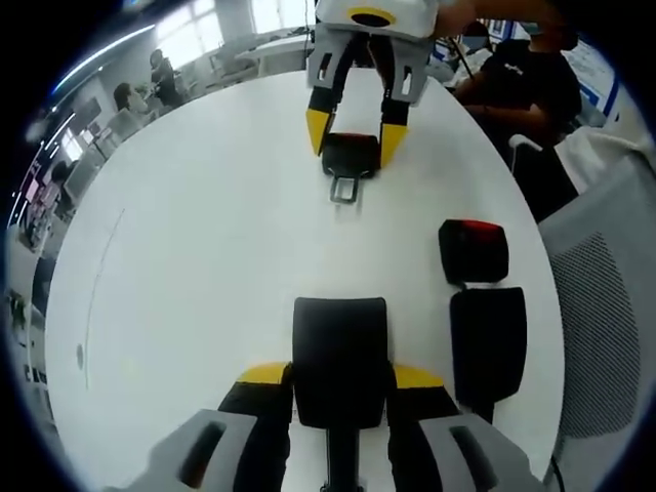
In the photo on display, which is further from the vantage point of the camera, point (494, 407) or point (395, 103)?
point (395, 103)

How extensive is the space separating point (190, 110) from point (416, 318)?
1.993 ft

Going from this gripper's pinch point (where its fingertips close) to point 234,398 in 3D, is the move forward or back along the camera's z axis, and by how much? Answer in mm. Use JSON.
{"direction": "back", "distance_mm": 48}

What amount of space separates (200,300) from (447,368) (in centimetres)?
18.8

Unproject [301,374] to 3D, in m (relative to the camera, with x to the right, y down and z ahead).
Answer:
(-0.017, 0.058, 0.099)

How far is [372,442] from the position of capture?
0.334 ft

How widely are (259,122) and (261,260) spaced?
8.76 inches

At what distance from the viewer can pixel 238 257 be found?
160 mm

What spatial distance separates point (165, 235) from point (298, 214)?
5.82 inches

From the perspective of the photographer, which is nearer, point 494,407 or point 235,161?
point 494,407

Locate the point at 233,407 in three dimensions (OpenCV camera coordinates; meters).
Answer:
(-0.039, 0.055, 0.061)

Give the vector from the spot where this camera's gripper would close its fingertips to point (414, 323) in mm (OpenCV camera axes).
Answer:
(49, -16, 19)

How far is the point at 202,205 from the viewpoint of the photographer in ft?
0.61

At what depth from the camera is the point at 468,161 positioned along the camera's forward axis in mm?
204

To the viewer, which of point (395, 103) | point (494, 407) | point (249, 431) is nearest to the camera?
point (249, 431)

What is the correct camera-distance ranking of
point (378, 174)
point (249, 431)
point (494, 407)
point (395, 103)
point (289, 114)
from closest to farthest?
point (249, 431)
point (494, 407)
point (395, 103)
point (378, 174)
point (289, 114)

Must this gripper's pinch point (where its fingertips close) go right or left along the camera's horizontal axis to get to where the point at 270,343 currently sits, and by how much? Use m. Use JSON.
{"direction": "left", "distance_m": 0.047}

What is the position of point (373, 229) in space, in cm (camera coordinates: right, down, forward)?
(2.9, -2.4, 16.7)

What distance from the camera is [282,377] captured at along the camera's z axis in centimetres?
8.8

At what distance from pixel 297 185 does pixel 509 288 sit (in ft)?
0.64

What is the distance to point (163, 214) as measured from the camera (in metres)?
0.19

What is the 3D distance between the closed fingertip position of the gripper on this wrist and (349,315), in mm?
28

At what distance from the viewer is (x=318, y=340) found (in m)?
0.11

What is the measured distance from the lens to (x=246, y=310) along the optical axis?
143 millimetres

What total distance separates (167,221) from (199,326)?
13.0 centimetres

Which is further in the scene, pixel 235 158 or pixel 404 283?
pixel 235 158

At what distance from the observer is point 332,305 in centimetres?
12.1
